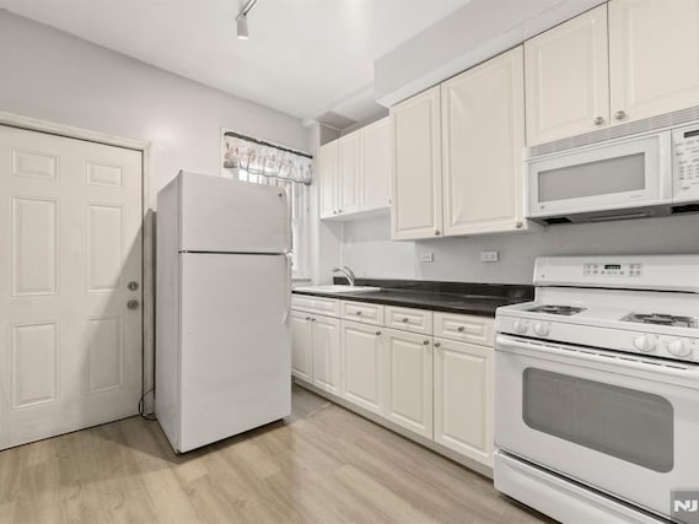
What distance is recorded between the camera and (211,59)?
2.68 m

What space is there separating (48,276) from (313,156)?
2519mm

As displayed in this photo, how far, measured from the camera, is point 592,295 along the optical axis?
1.77 m

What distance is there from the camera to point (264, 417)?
2.35 m

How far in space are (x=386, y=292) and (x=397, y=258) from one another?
473 millimetres

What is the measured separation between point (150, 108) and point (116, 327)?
170cm

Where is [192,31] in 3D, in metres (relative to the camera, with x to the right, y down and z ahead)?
(-1.07, -1.57, 2.36)

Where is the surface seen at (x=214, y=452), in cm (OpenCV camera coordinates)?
(-82, 116, 211)

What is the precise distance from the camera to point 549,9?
173 cm

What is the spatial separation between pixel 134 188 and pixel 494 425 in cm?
288

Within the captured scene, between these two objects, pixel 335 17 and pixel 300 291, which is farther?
pixel 300 291

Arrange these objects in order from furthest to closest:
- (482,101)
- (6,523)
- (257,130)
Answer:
(257,130), (482,101), (6,523)

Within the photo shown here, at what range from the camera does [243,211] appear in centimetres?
224

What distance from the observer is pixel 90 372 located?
8.02 feet

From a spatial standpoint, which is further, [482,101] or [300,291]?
[300,291]

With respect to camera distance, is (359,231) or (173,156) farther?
(359,231)

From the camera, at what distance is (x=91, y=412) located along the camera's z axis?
2.43 m

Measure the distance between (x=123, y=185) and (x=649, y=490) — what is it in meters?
3.38

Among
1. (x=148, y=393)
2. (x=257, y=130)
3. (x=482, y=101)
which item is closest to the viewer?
(x=482, y=101)

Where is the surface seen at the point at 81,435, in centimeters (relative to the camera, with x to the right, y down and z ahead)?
(-179, 116, 233)

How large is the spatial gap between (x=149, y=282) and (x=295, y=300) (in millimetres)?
1189

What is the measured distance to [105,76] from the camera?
2528 mm

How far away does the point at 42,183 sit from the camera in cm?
227
